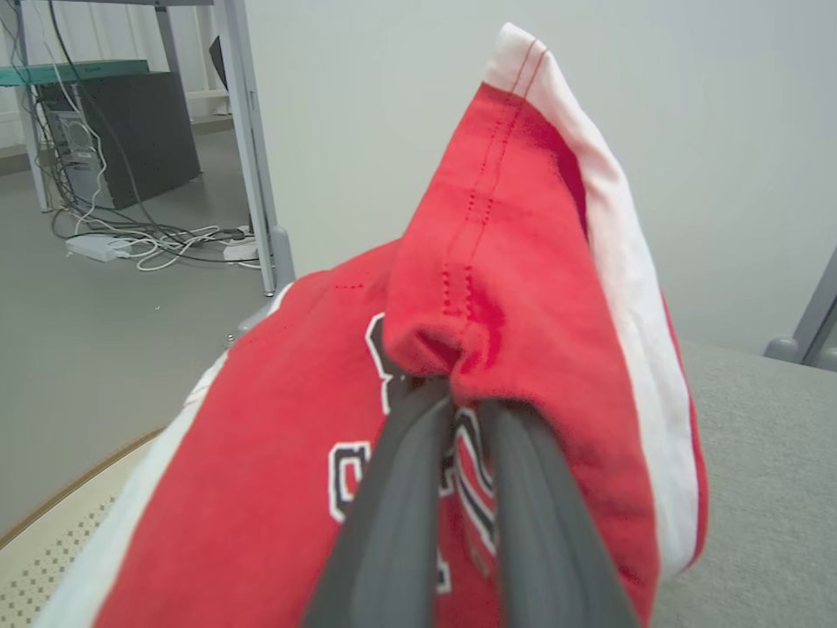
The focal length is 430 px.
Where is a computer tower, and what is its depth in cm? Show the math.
Location: (135, 115)
Endpoints: (57, 152), (189, 123)
Span in pixels = sqrt((189 - 57)^2 + (152 - 123)^2) = 135 px
True span ≈ 51.5 cm
Depth = focal length * true span / span in pixels = 430 * 51.5 / 135 = 164.0 cm
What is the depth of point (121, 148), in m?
1.607
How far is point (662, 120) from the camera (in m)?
0.579
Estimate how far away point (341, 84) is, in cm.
72.9
